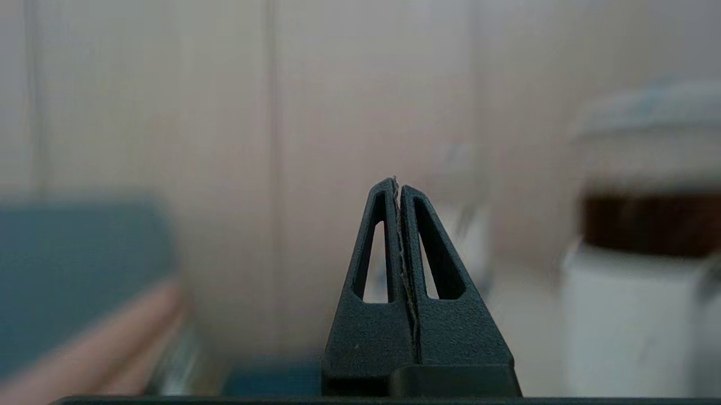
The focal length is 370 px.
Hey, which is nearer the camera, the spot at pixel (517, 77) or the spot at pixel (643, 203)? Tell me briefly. Looks like the spot at pixel (643, 203).
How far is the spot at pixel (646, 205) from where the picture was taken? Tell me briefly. I'd estimate 47.7 centimeters.
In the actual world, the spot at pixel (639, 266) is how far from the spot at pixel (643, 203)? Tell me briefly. About 8.3 centimeters apart.
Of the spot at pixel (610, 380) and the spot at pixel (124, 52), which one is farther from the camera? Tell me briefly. The spot at pixel (124, 52) is the more distant one.
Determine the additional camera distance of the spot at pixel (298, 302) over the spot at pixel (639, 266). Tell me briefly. The spot at pixel (298, 302) is 48.9 centimeters farther back.
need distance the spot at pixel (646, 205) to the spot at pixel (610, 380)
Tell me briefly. They're about 23.7 centimeters apart.
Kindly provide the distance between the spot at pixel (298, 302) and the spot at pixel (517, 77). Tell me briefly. Around 81.7 centimeters.
